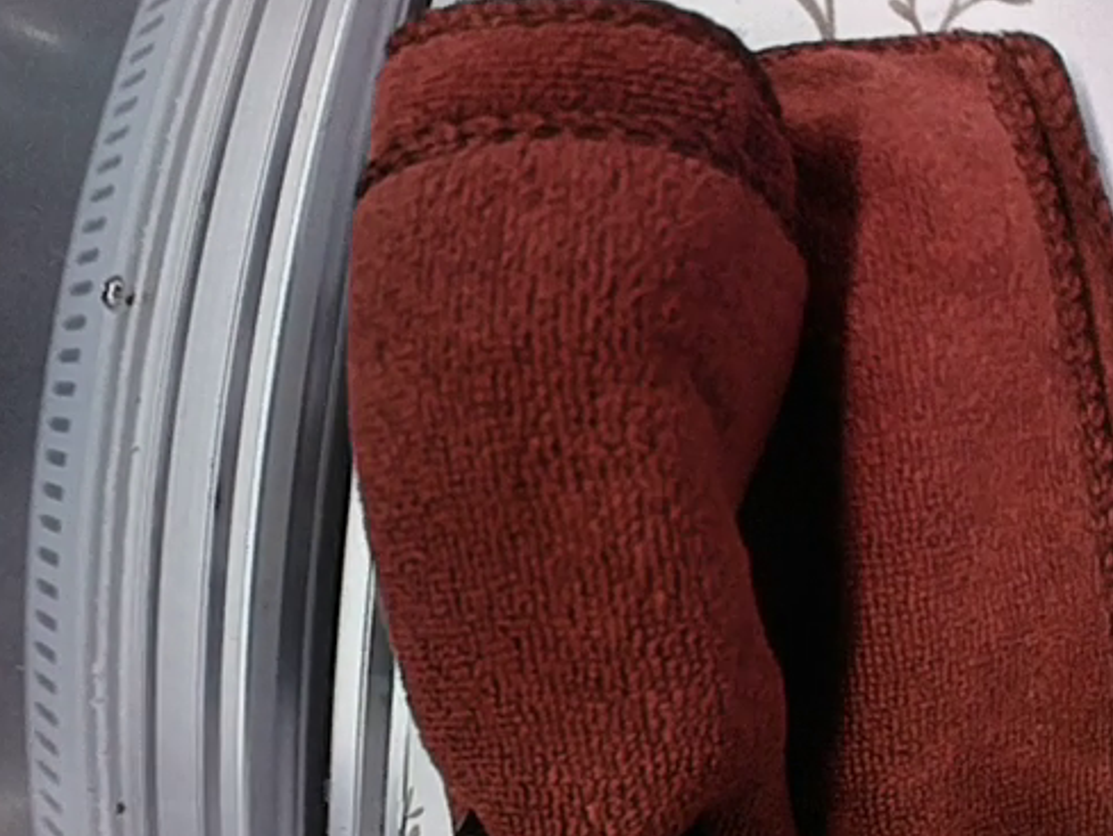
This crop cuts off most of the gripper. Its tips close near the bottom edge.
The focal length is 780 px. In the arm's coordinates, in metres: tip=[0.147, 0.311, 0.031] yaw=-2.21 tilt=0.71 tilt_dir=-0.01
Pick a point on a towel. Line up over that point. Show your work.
Towel: at (756, 413)
Where the gripper would land: (660, 774)
Gap right in the picture: about 0.024 m
Gap up in the picture: about 0.053 m
Picture right, in the arm's axes = (cos(yaw), sin(yaw)) = (cos(-2.21), sin(-2.21)) = (-0.597, -0.803)
Picture up, in the arm's axes = (-sin(yaw), cos(yaw)) = (0.803, -0.597)
Move = gap right * picture right + gap up * picture up = 0.024 * (-0.597, -0.803) + 0.053 * (0.803, -0.597) = (0.028, -0.051) m
Target = tip + move = (0.147, 0.311) + (0.028, -0.051) = (0.175, 0.260) m
Distance to move = sqrt(0.028^2 + (-0.051)^2) = 0.058 m
Lined up already (within 0.02 m)? 0.058 >= 0.02, so no
